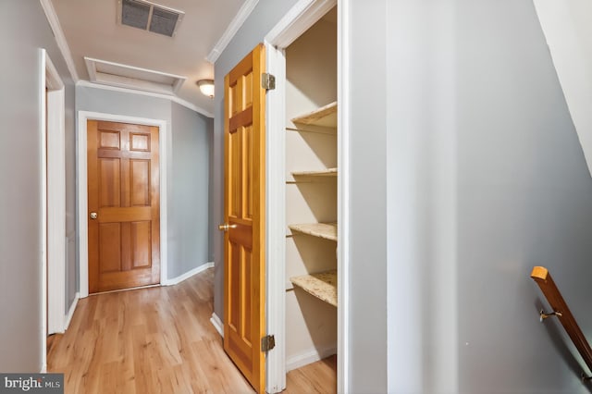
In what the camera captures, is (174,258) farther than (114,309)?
Yes

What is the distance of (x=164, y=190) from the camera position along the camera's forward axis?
3.78 meters

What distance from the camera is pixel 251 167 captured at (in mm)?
1827

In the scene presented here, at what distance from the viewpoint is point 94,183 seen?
339cm

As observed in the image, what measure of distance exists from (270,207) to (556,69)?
167cm

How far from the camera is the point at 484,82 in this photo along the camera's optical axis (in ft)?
3.82

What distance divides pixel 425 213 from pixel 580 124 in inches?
51.4

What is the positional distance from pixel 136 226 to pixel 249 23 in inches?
111

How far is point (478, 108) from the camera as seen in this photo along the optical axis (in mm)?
1156

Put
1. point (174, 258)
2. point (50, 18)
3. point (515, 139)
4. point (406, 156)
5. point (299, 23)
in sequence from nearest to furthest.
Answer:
point (406, 156) < point (515, 139) < point (299, 23) < point (50, 18) < point (174, 258)

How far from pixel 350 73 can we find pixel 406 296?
0.89 meters

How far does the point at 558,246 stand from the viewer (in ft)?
4.97

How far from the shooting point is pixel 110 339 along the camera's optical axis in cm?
241

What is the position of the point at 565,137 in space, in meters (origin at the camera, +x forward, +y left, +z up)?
(1.55, -1.44, 0.32)

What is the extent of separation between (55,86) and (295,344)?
9.34 ft

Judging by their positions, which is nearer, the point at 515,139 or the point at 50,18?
the point at 515,139

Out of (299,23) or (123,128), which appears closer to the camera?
(299,23)

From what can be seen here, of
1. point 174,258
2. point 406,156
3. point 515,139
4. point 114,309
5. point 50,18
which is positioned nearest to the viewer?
point 406,156

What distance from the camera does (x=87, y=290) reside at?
3369 millimetres

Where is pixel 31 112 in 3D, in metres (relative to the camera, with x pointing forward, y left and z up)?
(1.69, 1.54, 0.49)

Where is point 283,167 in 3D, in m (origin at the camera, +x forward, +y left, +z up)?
(1.76, 0.08, 0.18)

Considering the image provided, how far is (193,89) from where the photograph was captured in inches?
140

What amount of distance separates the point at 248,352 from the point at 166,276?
239cm
